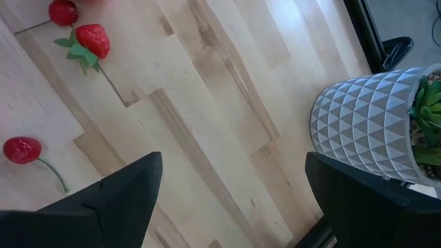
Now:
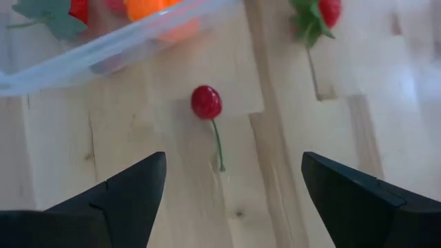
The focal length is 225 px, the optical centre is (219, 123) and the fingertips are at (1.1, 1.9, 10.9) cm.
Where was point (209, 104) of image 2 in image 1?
[24, 151]
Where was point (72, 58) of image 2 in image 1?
out of view
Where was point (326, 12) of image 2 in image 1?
[92, 46]
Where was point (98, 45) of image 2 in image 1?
out of view
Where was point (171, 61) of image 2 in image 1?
out of view
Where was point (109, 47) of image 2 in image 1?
out of view
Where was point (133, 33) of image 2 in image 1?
out of view
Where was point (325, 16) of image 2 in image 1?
[93, 50]
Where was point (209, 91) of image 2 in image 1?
[20, 142]
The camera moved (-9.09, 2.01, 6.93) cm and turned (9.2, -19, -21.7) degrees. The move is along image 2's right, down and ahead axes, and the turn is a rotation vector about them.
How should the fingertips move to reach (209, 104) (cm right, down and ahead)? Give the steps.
Same point in image 1: (24, 151)
Lens distortion: small
With the camera's turn undone = (24, 151) rotated by (-9.2, 19, 21.7) degrees = (123, 130)
Parallax in x = 123 - 209 = -86 px
Pixels from centre = 123 - 219 = -96 px
Depth = (focal length * move right - pixels from centre * move ahead) / parallax = (225 * (-9.09) - (-96) * 6.93) / (-86) = (-2045.25 - (-665.28)) / (-86) = -1379.97 / (-86) = 16.0 cm
Right of the camera = (x - centre x) * depth / focal length = (209 - 219) * 16.0 / 225 = -0.7 cm
Down from the camera = (y - centre y) * depth / focal length = (104 - 123) * 16.0 / 225 = -1.4 cm
Offset = (right, down, depth) - fingertips = (-0.7, -1.4, 16.0) - (1.1, 1.9, 10.9) = (-1.8, -3.3, 5.1) cm
Is that point where the fingertips would close? no
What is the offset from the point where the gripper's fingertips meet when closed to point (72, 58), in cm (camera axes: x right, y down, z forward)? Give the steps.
Same point in image 1: out of view, so can't triangulate
Depth: about 10.2 cm
Right of the camera = (x - centre x) * depth / focal length = (72 - 219) * 10.2 / 225 = -6.7 cm
Down from the camera = (y - centre y) * depth / focal length = (58 - 123) * 10.2 / 225 = -2.9 cm
Offset = (right, down, depth) - fingertips = (-6.7, -2.9, 10.2) - (1.1, 1.9, 10.9) = (-7.8, -4.8, -0.7) cm
Is that point where the fingertips would close? no
